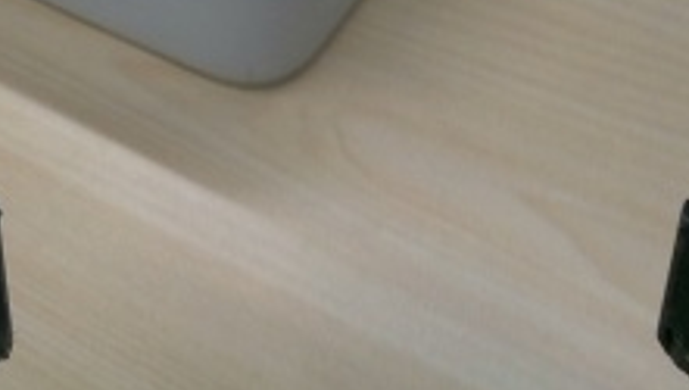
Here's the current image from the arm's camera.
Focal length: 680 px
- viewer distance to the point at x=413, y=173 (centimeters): 24.5
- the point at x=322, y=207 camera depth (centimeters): 23.5
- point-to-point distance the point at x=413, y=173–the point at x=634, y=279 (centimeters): 7.9
